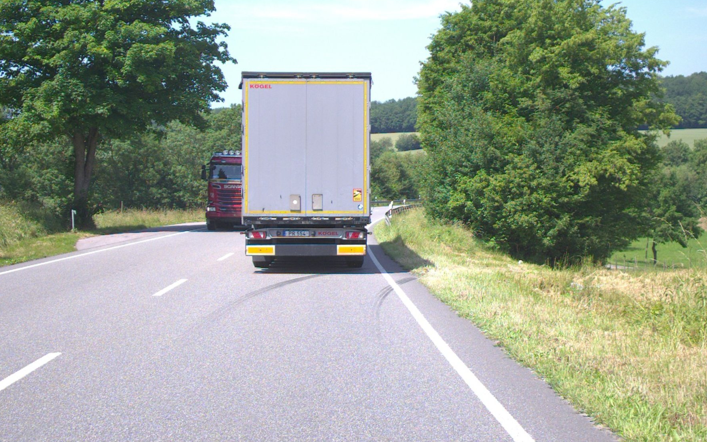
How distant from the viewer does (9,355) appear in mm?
12916

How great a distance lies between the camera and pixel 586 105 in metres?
53.2

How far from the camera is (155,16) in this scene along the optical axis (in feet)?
204

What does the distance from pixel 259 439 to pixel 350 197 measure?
695 inches

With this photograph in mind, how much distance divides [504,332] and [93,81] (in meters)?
44.1

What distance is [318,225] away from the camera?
97.2 feet

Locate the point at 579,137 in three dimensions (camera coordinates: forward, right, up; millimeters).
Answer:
(52284, 8586, 3165)

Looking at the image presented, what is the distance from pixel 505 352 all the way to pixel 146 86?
162ft

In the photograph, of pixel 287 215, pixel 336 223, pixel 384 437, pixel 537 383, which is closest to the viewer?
pixel 384 437

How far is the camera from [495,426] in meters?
9.14

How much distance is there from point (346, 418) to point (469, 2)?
51707 mm

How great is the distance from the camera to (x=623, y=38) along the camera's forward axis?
52.0 metres

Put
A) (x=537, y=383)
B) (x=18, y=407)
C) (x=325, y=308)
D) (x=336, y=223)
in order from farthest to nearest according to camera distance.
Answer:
(x=336, y=223)
(x=325, y=308)
(x=537, y=383)
(x=18, y=407)

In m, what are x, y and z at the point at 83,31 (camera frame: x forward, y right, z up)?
(55.32, -10.94, 7.61)

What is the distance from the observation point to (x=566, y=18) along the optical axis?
6001 cm

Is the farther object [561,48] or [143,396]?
[561,48]

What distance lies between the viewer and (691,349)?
13.6 m

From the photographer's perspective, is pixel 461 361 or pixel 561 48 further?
pixel 561 48

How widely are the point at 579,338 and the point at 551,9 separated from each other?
40.9m

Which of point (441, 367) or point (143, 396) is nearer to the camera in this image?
point (143, 396)

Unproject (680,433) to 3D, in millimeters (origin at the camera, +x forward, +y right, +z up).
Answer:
(8357, 1987, -1283)

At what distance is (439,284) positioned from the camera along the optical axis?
75.6 ft

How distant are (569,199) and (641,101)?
6.41 metres
